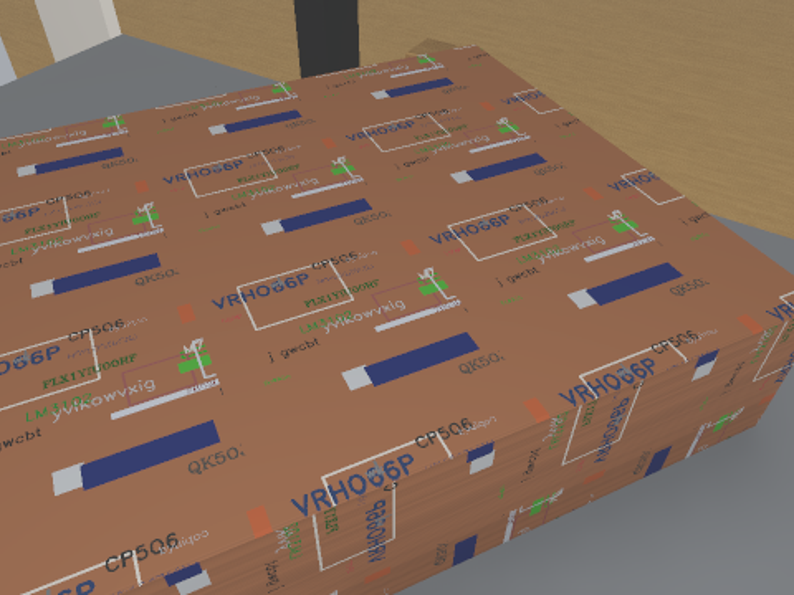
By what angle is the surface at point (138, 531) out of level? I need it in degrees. 0
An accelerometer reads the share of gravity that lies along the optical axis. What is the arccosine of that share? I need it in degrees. 47
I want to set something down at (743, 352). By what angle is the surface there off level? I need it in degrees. 90
